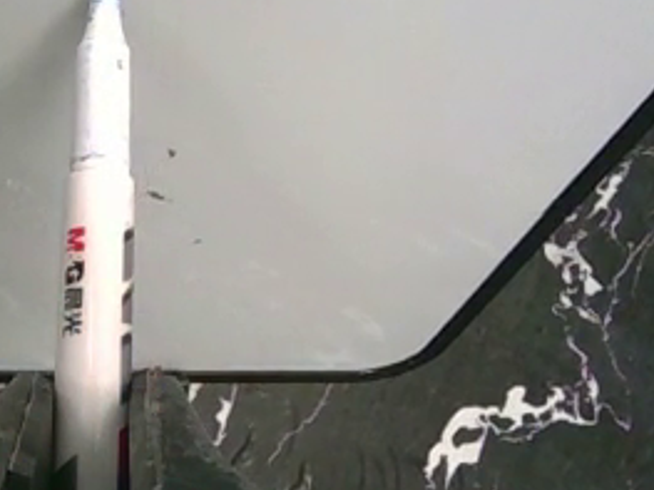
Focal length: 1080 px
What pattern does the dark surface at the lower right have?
It has irregular white veins running through it, like marble.
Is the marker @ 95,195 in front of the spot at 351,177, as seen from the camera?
yes
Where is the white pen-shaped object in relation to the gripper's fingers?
It is between the two gripper fingers.
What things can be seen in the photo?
a marker, a pale board, a dark veined surface, gripper fingers
